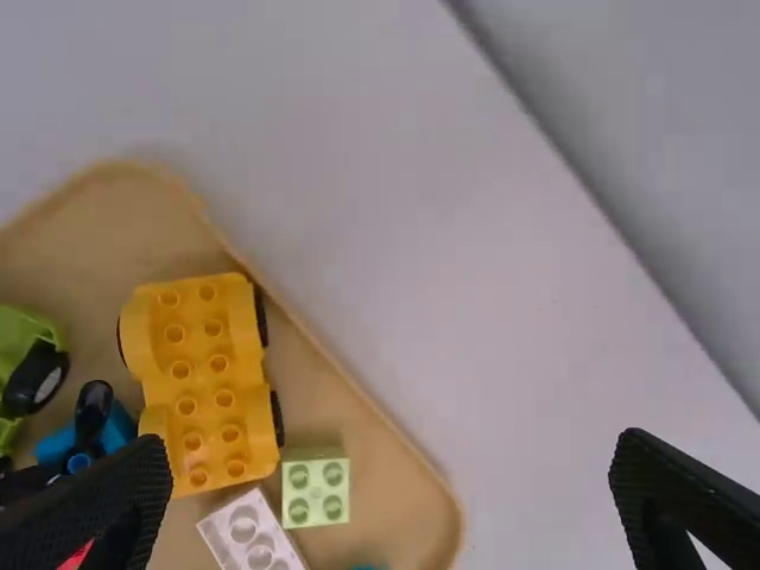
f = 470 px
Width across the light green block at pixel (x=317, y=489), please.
Around 1.3 in.
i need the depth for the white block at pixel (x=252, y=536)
Around 8.7 in.
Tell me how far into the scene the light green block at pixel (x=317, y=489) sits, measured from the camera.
Around 8.8 in.
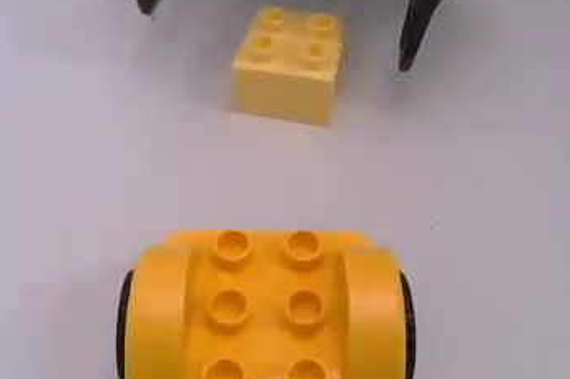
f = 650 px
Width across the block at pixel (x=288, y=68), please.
Around 1.3 in.
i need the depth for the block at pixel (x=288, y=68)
Around 8.0 in.
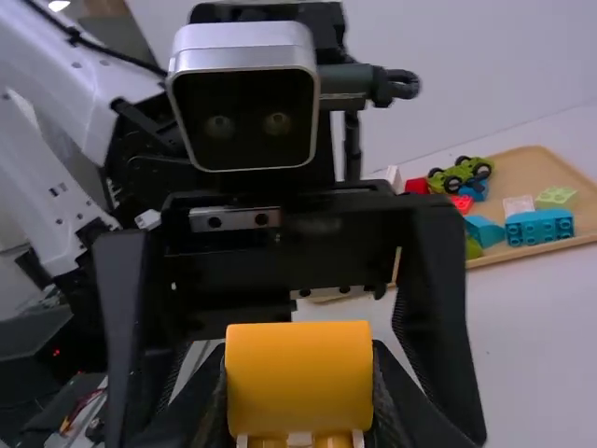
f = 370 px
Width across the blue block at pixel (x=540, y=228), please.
Around 1.4 in.
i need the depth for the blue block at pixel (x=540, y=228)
Around 15.3 in.
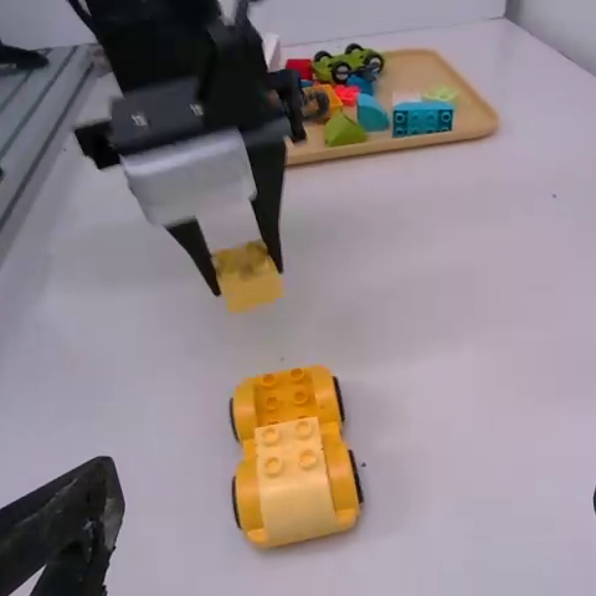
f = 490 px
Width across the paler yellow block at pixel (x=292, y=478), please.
Around 2.1 in.
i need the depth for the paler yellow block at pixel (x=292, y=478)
Around 8.7 in.
